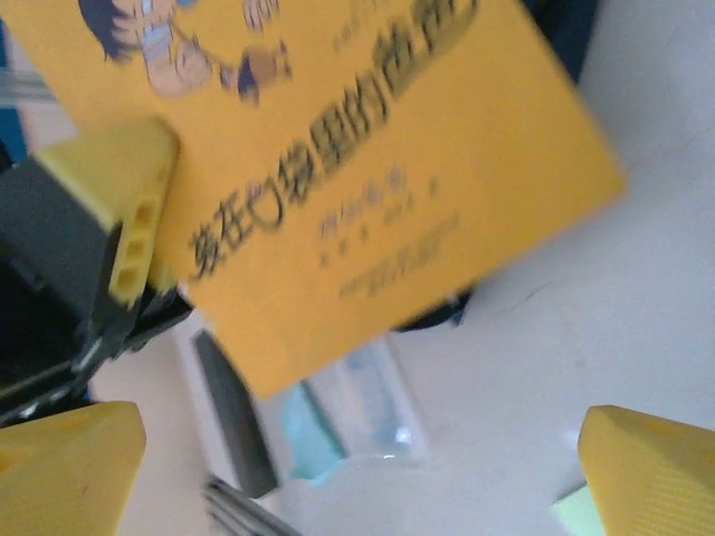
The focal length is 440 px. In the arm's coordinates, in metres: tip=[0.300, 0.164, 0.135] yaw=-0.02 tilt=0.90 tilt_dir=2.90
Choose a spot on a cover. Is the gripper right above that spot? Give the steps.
Cover: pixel (336, 134)
Where the gripper would land: (611, 297)
Gap right in the image: about -0.050 m
Gap up in the image: about 0.060 m
Image right, in the arm's axes = (cos(yaw), sin(yaw)) = (cos(-0.02), sin(-0.02)) = (1.000, -0.020)
Image up, in the arm's axes = (-sin(yaw), cos(yaw)) = (0.020, 1.000)
Move = gap right * image right + gap up * image up = -0.050 * (1.000, -0.020) + 0.060 * (0.020, 1.000) = (-0.049, 0.061) m
Target = tip + move = (0.300, 0.164) + (-0.049, 0.061) = (0.251, 0.225) m
Distance to move = sqrt((-0.049)^2 + 0.061^2) = 0.078 m
Lined up (within 0.02 m)? 0.078 >= 0.02, so no
